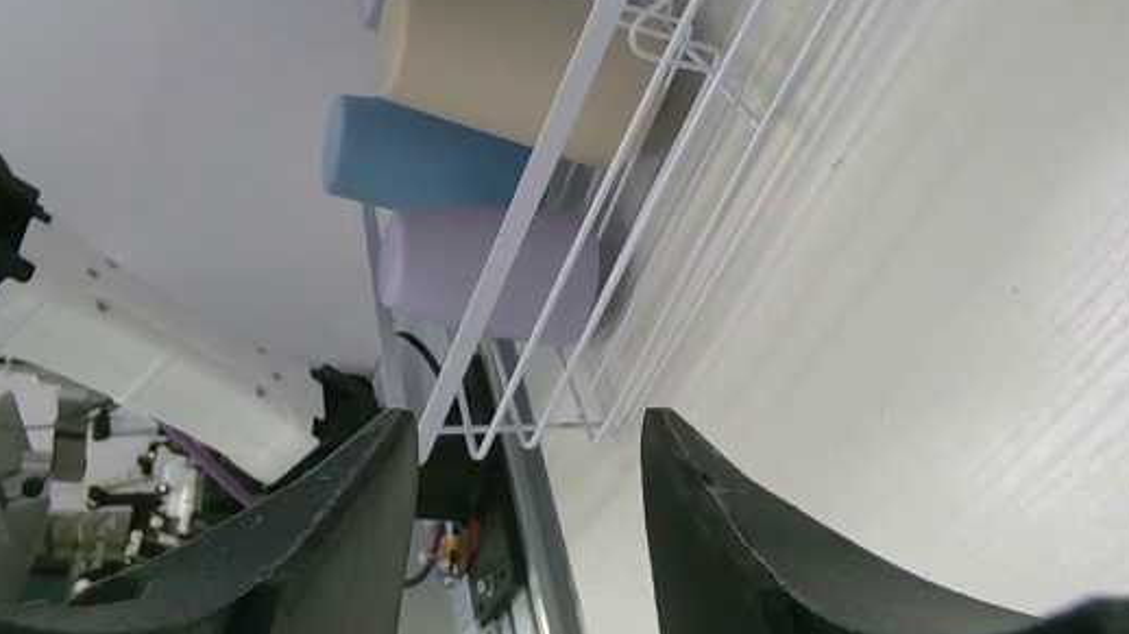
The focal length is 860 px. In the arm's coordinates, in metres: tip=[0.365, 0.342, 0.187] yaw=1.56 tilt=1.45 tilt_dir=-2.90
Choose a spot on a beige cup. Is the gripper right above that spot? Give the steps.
Beige cup: pixel (474, 53)
Where the gripper would land: (1111, 512)
Error right in the picture ≈ -0.161 m
Error up in the picture ≈ 0.226 m
Picture right, in the arm's axes = (cos(yaw), sin(yaw)) = (cos(1.56), sin(1.56)) = (0.011, 1.000)
Picture up, in the arm's axes = (-sin(yaw), cos(yaw)) = (-1.000, 0.011)
Move = error right * picture right + error up * picture up = -0.161 * (0.011, 1.000) + 0.226 * (-1.000, 0.011) = (-0.228, -0.159) m
New position = tip + move = (0.365, 0.342) + (-0.228, -0.159) = (0.137, 0.183) m
Length of the move = sqrt((-0.228)^2 + (-0.159)^2) = 0.278 m
Lined up (within 0.02 m)? 0.278 >= 0.02, so no
